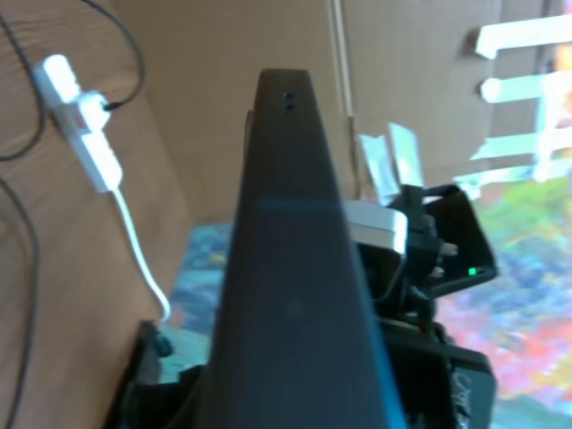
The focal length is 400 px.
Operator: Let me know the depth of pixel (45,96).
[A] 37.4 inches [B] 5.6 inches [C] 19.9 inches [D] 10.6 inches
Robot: C
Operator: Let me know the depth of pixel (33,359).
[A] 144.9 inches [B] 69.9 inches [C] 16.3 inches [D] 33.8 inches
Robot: C
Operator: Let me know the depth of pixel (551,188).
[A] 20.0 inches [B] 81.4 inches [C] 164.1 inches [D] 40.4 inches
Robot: D
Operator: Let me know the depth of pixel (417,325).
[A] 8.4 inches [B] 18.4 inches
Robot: A
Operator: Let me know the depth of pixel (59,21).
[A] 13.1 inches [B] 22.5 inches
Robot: B
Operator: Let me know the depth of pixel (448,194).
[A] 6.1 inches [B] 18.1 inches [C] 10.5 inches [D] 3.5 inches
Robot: C
